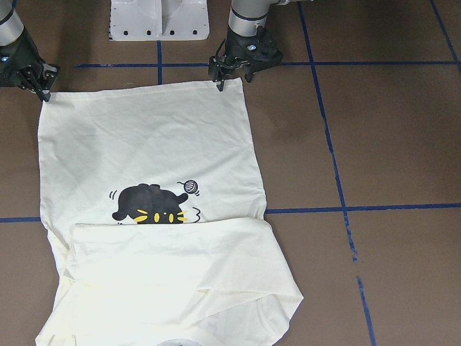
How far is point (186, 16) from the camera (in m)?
1.059
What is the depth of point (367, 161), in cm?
91.6
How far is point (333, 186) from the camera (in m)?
0.882
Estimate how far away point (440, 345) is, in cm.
75.3
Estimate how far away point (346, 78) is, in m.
1.013
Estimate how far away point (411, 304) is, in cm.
78.0
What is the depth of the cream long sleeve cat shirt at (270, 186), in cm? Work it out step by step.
Physical size ~ 51.7 cm
Endpoints: (239, 81), (301, 292)
Size in the image = sqrt((301 - 239)**2 + (292 - 81)**2) = 220 px
Focal length ~ 390 px
Depth = focal length * physical size / size in the image = 390 * 51.7 / 220 = 91.7 cm
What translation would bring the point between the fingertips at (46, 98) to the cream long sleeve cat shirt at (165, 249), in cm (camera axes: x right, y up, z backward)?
27.1, -32.2, 7.0
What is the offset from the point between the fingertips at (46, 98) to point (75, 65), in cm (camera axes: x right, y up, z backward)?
3.1, 10.6, -12.0
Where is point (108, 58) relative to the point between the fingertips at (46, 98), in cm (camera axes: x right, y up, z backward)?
11.0, 12.6, -13.7
